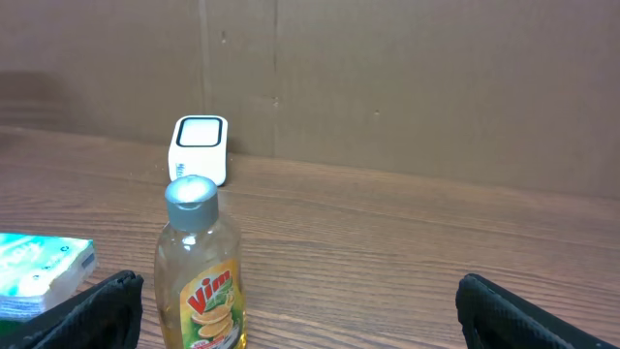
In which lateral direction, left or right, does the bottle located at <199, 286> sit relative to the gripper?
Left.
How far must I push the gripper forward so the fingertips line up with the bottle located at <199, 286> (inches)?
~3.3in.
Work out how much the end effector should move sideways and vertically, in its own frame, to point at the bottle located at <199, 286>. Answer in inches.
Left: 2.8in, then down: 3.2in.
